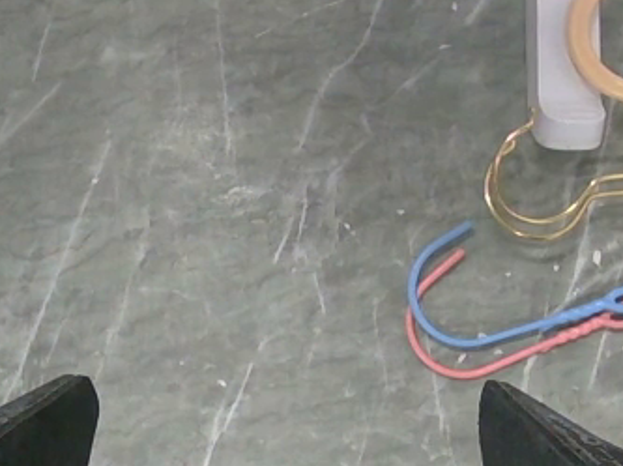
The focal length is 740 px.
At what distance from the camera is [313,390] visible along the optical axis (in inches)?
13.70

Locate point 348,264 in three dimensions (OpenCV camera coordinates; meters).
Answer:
(0.018, 0.016, 0.356)

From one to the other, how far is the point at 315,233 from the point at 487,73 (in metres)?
0.114

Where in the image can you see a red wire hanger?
(463, 373)

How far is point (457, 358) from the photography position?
346 mm

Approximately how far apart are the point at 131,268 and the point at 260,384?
0.281ft

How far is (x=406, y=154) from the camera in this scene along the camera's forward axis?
1.189ft

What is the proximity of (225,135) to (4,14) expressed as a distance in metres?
0.131

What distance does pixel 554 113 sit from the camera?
1.105 feet

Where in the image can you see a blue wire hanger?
[539,326]

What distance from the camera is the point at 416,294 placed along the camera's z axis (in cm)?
35.0

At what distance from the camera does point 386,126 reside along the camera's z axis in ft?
1.198

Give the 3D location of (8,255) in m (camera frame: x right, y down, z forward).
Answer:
(-0.151, 0.012, 0.366)

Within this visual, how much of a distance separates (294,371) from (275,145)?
0.111 meters

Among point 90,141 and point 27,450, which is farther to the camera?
point 90,141

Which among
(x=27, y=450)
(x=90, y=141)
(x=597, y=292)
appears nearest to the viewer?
(x=27, y=450)

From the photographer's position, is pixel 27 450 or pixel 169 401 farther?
pixel 169 401

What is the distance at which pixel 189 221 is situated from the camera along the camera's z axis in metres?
0.363

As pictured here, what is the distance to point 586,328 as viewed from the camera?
343 millimetres
